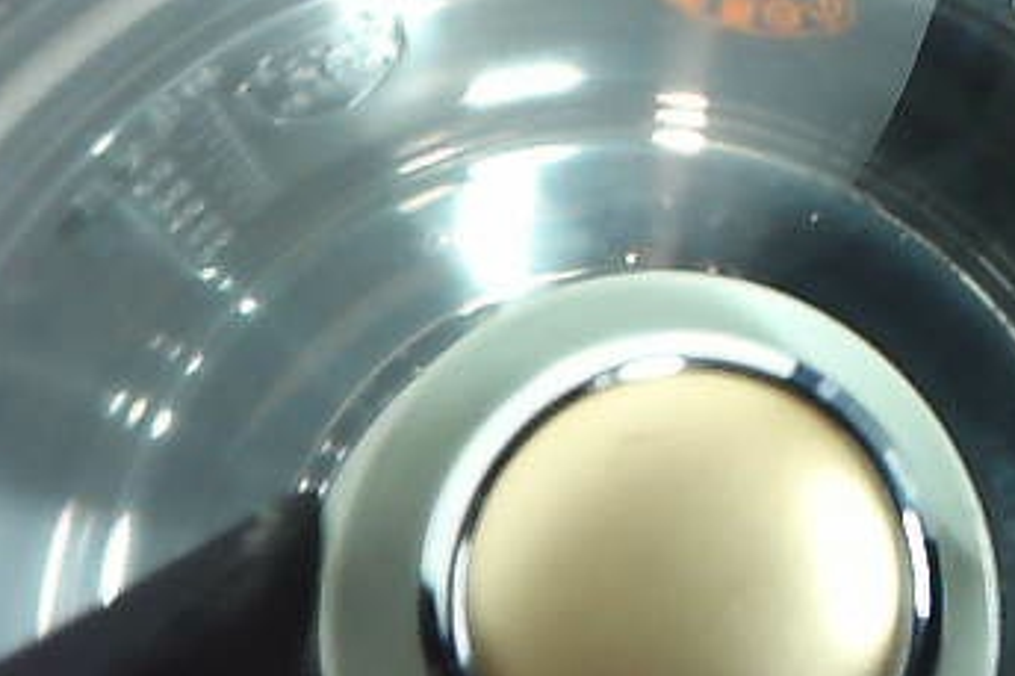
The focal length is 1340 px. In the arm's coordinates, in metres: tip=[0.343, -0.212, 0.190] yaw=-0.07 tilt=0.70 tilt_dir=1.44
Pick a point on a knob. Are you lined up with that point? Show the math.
Knob: pixel (694, 606)
Going straight down, the gripper lands at: (696, 529)
Gap right in the picture ≈ 0.000 m
Gap up in the picture ≈ -0.009 m
Picture right, in the arm's axes = (cos(yaw), sin(yaw)) = (cos(-0.07), sin(-0.07)) = (0.998, -0.070)
Picture up, in the arm's axes = (-sin(yaw), cos(yaw)) = (0.070, 0.998)
Move = gap right × picture right + gap up × picture up = 0.000 × (0.998, -0.070) + (-0.009) × (0.070, 0.998) = (-0.001, -0.009) m
Goal = tip + move = (0.343, -0.212) + (-0.001, -0.009) = (0.342, -0.221) m
Length of the move = √((-0.001)² + (-0.009)²) = 0.009 m
Lined up (within 0.02 m)? 0.009 < 0.02, so yes
